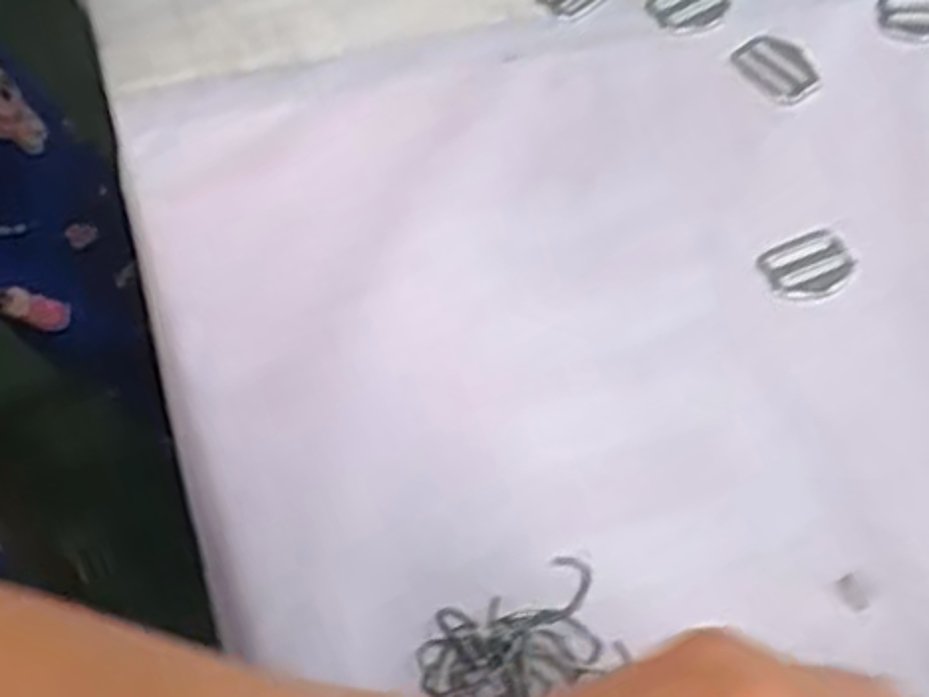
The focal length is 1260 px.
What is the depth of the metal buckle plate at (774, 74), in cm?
48.2
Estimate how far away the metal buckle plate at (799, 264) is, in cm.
44.8
